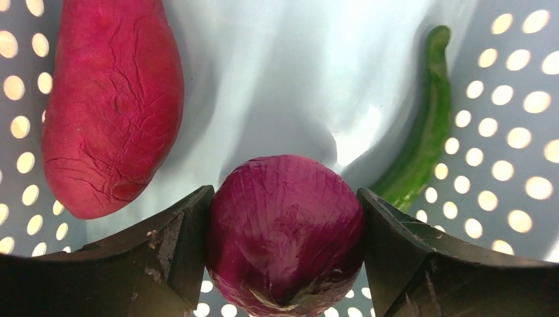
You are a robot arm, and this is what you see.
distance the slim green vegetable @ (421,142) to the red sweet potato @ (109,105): 5.9in.
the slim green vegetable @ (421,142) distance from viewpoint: 6.1in.
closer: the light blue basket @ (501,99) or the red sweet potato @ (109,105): The red sweet potato.
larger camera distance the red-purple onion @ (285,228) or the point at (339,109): The point at (339,109).
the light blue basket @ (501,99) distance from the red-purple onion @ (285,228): 4.4in.
